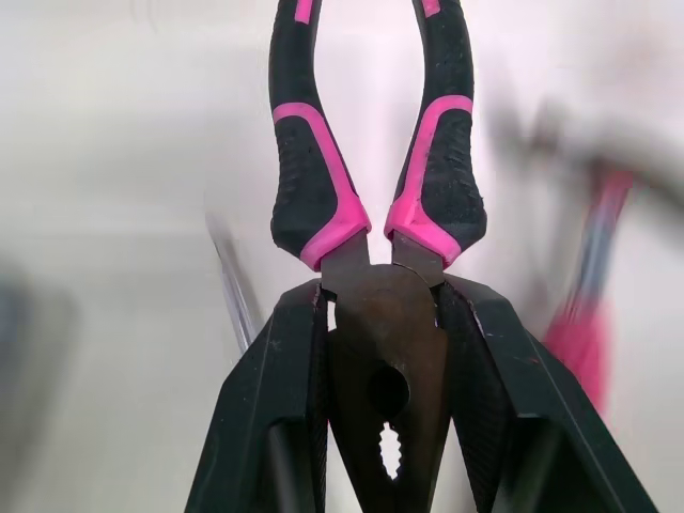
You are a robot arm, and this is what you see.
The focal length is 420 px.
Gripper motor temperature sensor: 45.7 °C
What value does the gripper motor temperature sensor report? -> 45.7 °C
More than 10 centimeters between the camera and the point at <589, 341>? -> yes
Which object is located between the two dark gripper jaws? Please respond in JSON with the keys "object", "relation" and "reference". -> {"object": "pliers", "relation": "between", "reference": "gripper jaws"}
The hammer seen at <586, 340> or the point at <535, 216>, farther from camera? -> the point at <535, 216>
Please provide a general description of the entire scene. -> A pair of pliers with black and pink handles is positioned between the dark jaws of a gripper, above a whitish surface. A blurred hammer with a pink and grey handle lies to the right, and a slender, pale object lies to the left. A blurred dark shape is also partly visible at the left edge.
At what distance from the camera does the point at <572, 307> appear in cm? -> 15.9 centimeters
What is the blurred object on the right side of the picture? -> It is a hammer.
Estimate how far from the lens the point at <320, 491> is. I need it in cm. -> 6.7 centimeters
